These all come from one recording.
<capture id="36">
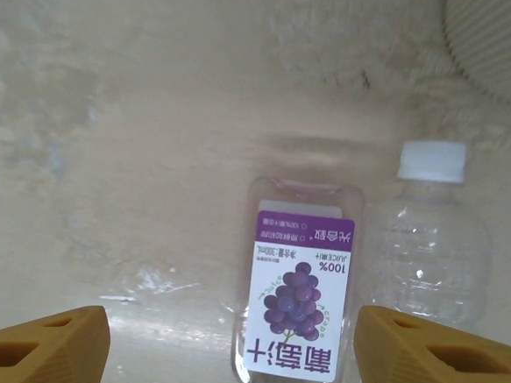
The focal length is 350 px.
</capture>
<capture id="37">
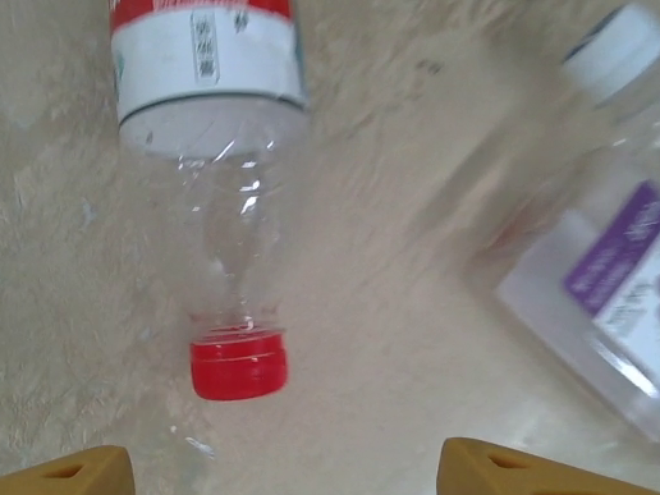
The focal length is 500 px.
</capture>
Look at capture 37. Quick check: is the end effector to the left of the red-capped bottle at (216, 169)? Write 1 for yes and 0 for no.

0

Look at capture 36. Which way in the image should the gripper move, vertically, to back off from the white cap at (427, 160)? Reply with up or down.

down

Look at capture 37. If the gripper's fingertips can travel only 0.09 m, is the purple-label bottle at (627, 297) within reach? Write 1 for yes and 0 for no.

0

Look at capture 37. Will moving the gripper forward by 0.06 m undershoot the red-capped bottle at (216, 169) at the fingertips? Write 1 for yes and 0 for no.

1

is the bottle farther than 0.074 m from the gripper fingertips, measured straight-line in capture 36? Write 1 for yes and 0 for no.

1

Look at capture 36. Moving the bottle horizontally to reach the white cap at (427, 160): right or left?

right

